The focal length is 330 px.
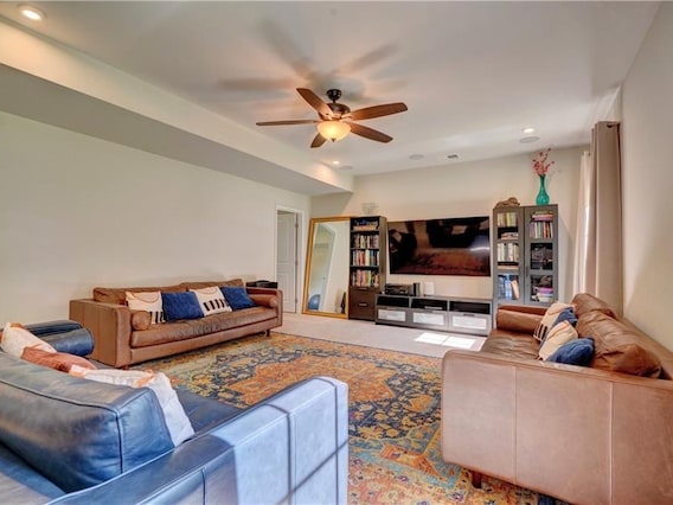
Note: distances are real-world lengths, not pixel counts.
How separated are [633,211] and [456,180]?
305 cm

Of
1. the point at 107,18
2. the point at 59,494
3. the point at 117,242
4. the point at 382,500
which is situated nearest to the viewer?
the point at 59,494

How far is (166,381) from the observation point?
1.03 metres

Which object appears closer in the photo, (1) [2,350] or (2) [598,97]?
(1) [2,350]

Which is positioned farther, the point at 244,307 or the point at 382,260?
the point at 382,260

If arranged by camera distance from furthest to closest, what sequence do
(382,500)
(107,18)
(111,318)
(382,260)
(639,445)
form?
1. (382,260)
2. (111,318)
3. (107,18)
4. (382,500)
5. (639,445)

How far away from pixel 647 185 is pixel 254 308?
4020 millimetres

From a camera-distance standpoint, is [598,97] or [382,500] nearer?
[382,500]

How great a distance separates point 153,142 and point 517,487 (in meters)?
4.34

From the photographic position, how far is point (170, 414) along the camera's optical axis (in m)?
0.95

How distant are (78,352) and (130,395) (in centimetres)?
177

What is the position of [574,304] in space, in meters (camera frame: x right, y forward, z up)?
(2.09, 2.94, -0.45)

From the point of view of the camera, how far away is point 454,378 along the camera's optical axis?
1594mm

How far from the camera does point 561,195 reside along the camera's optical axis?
469cm

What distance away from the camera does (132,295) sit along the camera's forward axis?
11.2 ft

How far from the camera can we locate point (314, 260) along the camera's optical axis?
6654mm

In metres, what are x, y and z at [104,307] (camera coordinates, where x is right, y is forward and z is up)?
(-2.14, 3.02, -0.51)

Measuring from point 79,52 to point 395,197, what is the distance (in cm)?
464

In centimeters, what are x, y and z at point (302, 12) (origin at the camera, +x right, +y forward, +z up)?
(-22, 213, 154)

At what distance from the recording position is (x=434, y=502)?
59.8 inches

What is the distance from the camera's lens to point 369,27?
7.47ft

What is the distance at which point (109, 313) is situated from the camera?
2981 mm

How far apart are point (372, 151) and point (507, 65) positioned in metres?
2.26
